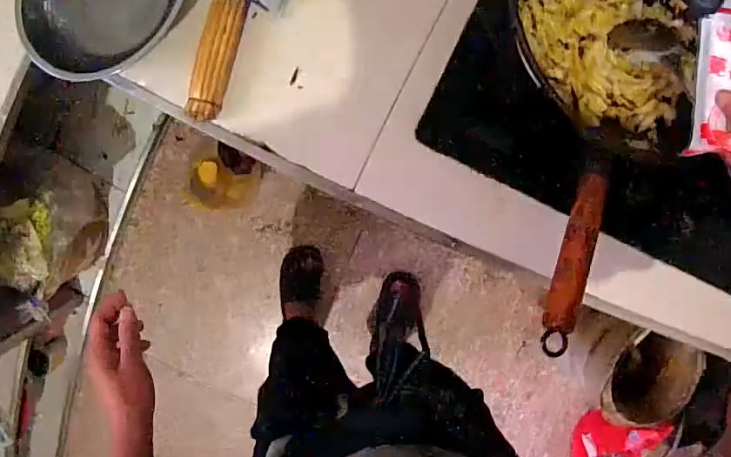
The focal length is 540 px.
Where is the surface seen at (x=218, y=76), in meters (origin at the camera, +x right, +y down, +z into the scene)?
(-0.169, -0.162, 0.565)

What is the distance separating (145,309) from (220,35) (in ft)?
3.46

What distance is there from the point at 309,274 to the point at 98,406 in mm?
974

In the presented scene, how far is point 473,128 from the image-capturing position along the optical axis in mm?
601

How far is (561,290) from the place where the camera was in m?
0.45

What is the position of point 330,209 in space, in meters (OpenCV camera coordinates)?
(-0.093, -0.049, 1.402)

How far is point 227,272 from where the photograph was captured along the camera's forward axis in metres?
1.37

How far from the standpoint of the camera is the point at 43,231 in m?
0.93

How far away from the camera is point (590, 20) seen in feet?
1.81

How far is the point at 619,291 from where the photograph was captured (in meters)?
0.67

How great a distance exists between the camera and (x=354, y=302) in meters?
1.45

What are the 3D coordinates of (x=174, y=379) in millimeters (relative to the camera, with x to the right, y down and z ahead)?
(-578, 442, 1469)

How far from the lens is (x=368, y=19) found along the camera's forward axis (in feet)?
2.01

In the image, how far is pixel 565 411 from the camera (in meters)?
1.56
